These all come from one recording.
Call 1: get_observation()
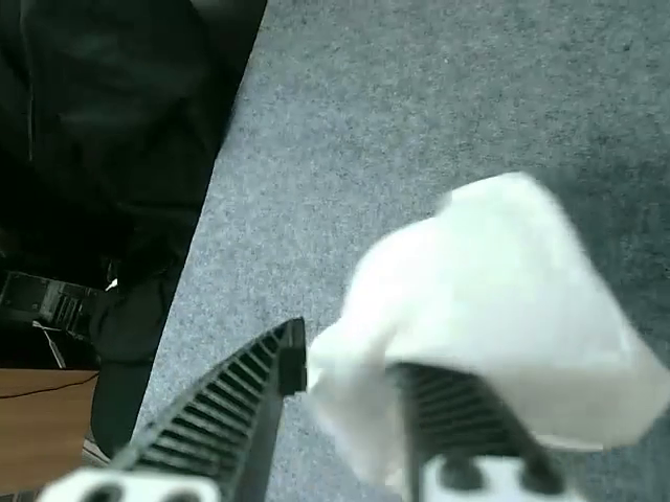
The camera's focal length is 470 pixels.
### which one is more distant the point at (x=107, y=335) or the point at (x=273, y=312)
The point at (x=107, y=335).

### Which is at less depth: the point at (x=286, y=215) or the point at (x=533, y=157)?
The point at (x=533, y=157).

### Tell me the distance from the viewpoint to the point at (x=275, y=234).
41 cm.

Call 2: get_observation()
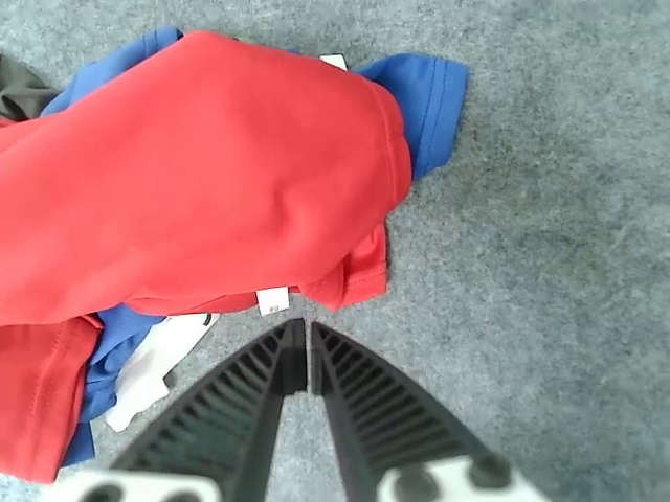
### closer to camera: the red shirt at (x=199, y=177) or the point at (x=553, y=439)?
The red shirt at (x=199, y=177).

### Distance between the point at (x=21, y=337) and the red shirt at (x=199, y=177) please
11 cm.

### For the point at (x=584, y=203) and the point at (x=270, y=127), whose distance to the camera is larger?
The point at (x=584, y=203).

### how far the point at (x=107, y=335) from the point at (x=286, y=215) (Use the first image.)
68 cm.

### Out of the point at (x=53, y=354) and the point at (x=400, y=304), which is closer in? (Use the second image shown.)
The point at (x=53, y=354).

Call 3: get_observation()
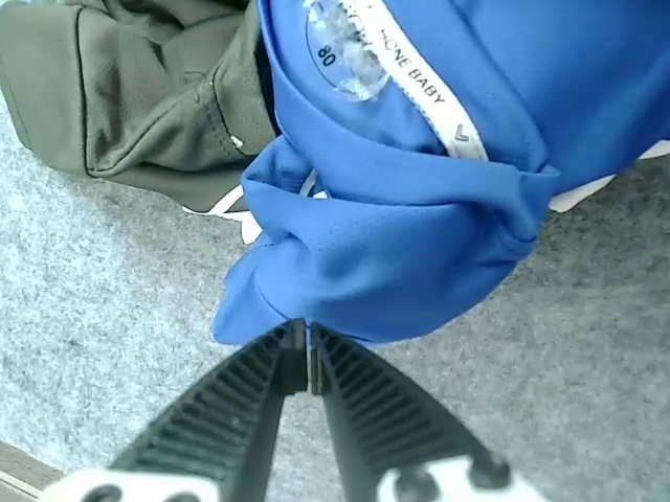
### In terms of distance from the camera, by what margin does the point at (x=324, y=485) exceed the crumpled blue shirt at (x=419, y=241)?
11 cm.

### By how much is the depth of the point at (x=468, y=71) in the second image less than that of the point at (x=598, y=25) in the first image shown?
5 cm.

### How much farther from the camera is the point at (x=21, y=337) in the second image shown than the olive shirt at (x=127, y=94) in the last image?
3 cm.

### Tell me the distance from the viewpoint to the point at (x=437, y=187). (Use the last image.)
12 cm.

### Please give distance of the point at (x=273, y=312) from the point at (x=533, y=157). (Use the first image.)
23 cm.

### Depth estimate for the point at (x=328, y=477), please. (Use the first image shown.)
34 cm.

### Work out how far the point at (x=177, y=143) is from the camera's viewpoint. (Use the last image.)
17 cm.

